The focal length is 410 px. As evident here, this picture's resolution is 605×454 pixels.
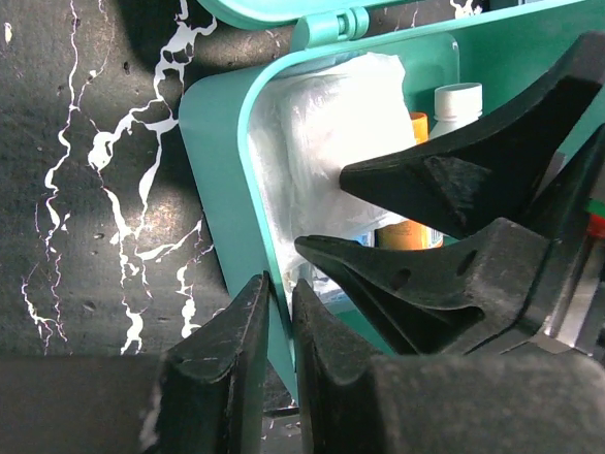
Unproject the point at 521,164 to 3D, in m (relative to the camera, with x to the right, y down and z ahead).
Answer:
(0.076, -0.022, 0.142)

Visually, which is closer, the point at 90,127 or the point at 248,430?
the point at 248,430

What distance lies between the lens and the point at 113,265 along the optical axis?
0.227 m

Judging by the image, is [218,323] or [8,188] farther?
[8,188]

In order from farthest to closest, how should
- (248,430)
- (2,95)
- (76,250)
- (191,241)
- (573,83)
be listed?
(191,241), (76,250), (2,95), (573,83), (248,430)

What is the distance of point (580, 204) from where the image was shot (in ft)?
0.305

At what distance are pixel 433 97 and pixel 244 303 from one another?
0.234m

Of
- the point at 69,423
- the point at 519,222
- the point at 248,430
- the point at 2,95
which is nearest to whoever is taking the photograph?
the point at 69,423

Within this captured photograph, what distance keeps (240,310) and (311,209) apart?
0.101 meters

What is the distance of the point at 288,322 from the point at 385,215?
10.5 centimetres

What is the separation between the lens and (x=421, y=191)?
0.595 feet

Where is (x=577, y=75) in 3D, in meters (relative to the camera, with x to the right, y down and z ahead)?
(0.072, -0.040, 0.109)

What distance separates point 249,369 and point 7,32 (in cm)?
19.5

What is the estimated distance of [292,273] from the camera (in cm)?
20.9

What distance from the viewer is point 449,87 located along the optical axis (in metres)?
0.271

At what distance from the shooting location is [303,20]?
117 millimetres

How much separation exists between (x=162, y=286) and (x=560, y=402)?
0.238m

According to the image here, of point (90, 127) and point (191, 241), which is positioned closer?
point (90, 127)

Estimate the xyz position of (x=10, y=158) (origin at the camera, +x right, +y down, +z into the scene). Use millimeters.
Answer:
(-142, -34, 190)

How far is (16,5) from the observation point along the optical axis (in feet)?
0.574

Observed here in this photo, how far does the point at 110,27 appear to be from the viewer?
19.4cm

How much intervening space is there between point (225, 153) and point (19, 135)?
12.5 cm

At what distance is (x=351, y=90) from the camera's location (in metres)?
0.205
